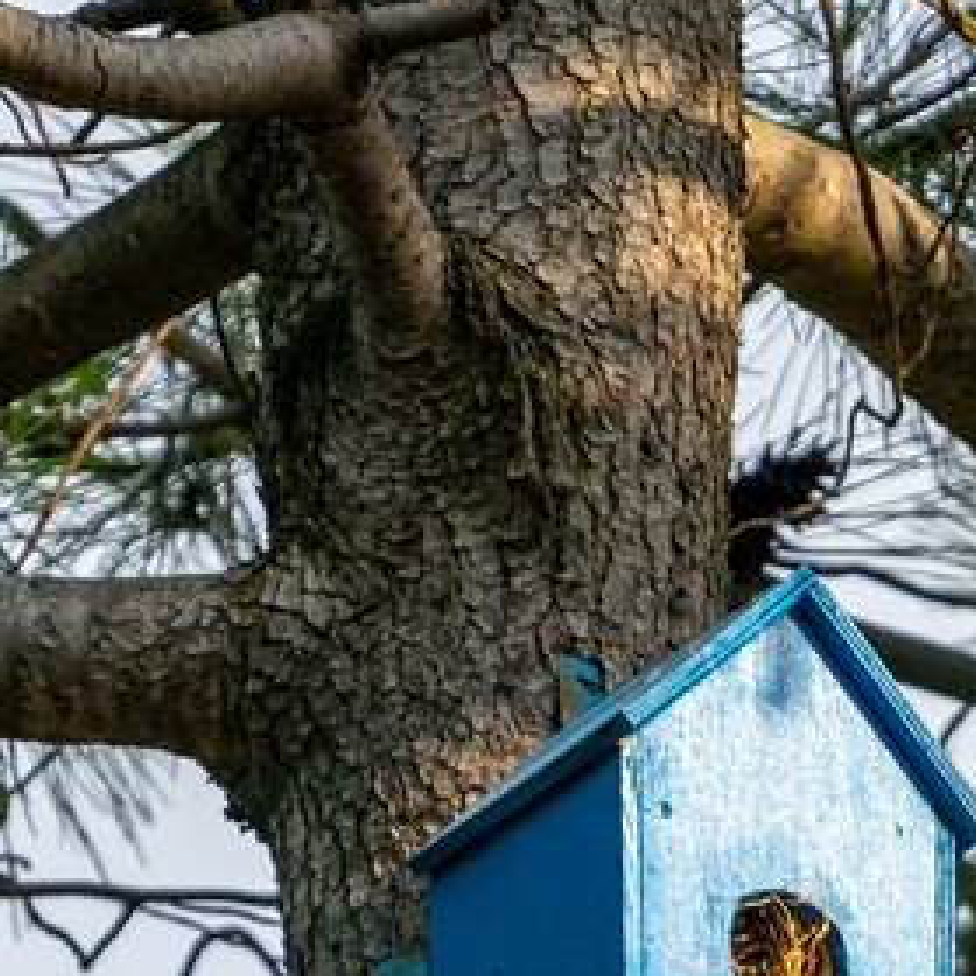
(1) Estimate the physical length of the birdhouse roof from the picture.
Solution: ~0.20 meters
